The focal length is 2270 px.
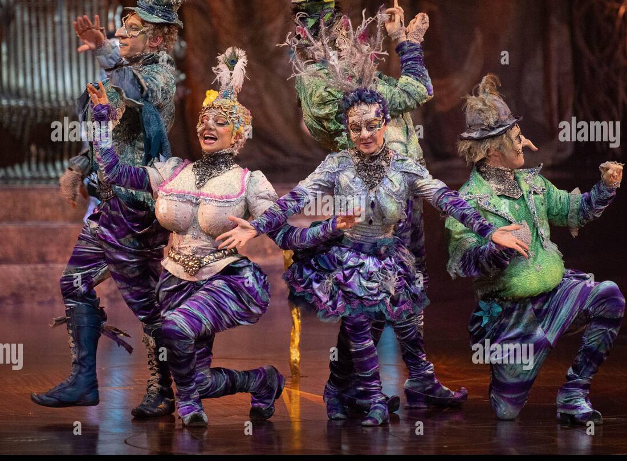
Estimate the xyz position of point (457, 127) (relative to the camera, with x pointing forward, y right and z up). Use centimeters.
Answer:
(1976, 125, 89)

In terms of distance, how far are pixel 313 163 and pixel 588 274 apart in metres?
10.9

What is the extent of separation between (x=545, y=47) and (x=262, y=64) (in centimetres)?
247

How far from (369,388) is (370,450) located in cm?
106

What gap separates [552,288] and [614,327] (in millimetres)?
304

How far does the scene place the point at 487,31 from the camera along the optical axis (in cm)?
1957

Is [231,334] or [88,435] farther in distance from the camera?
[231,334]

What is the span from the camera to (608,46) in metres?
18.8

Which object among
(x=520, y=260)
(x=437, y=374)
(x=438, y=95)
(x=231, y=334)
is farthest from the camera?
(x=438, y=95)

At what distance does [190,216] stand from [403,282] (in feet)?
2.84

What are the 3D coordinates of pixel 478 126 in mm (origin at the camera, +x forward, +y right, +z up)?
(9096, 662, 416)

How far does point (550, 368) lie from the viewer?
11.1 meters

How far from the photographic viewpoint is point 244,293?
8.63m

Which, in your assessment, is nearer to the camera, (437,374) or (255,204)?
(255,204)

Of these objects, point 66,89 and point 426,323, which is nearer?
point 426,323

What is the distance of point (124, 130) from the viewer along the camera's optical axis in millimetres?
9313

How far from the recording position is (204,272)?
865cm

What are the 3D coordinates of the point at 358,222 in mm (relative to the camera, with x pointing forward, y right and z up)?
(8718, 174, 31)

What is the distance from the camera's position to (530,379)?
28.9 ft

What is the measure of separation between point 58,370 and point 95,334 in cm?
201

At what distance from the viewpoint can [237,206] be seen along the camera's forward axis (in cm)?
870

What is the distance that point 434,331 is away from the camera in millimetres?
13587
